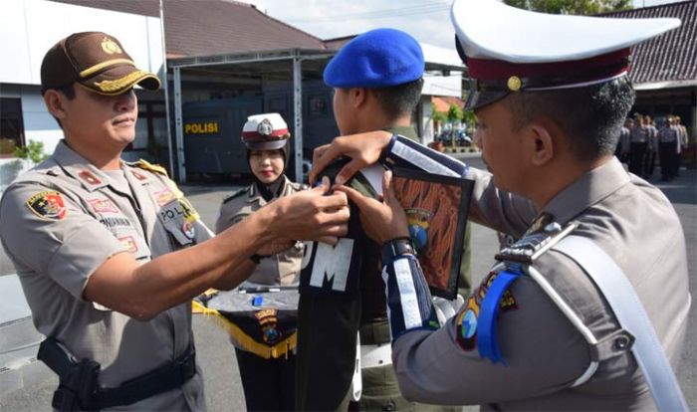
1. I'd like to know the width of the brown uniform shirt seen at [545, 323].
1.7 feet, roughly.
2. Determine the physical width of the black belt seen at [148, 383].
I'd estimate 0.2 feet.
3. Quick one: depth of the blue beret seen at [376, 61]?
Depth: 6.1 feet.
